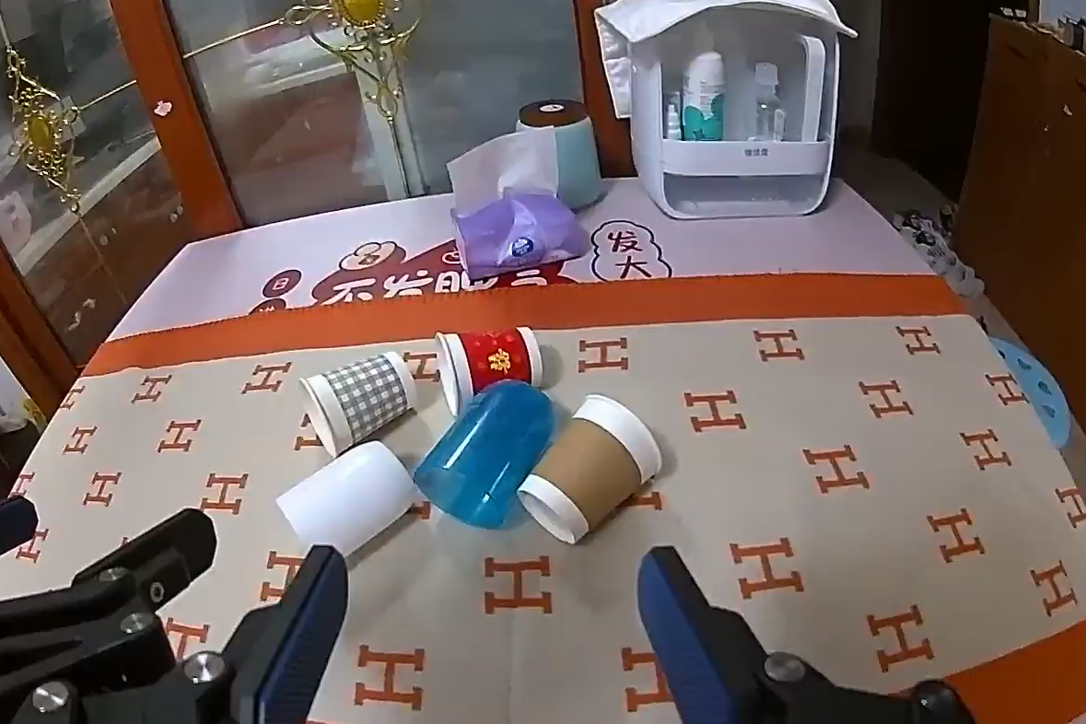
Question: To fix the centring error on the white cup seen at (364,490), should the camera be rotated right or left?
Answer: left

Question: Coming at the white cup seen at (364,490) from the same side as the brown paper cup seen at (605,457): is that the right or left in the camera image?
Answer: right

